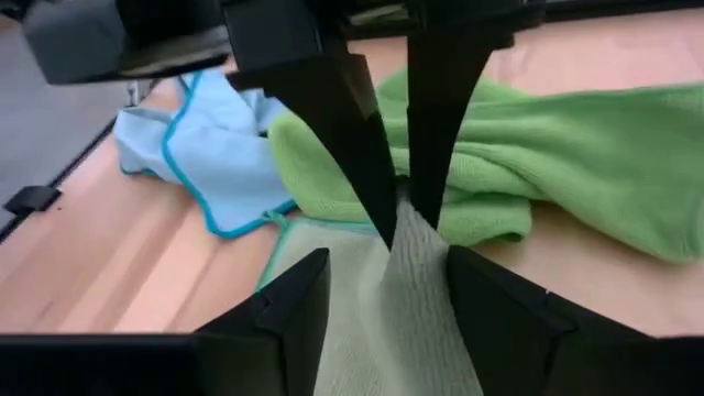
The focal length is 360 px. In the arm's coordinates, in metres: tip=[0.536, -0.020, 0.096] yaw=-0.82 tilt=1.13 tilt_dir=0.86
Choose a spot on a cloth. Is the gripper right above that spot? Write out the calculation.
Cloth: pixel (595, 152)
Going straight down, the gripper lands at: (387, 260)
Error right in the picture ~ 0.114 m
Error up in the picture ~ 0.093 m
Picture right, in the arm's axes = (cos(yaw), sin(yaw)) = (cos(-0.82), sin(-0.82)) = (0.682, -0.731)
Picture up, in the arm's axes = (-sin(yaw), cos(yaw)) = (0.731, 0.682)
Move = error right * picture right + error up * picture up = 0.114 * (0.682, -0.731) + 0.093 * (0.731, 0.682) = (0.146, -0.020) m
Goal = tip + move = (0.536, -0.020) + (0.146, -0.020) = (0.682, -0.040) m
Distance to move = sqrt(0.146**2 + (-0.020)**2) = 0.147 m
Lined up (within 0.02 m)? 0.147 >= 0.02, so no
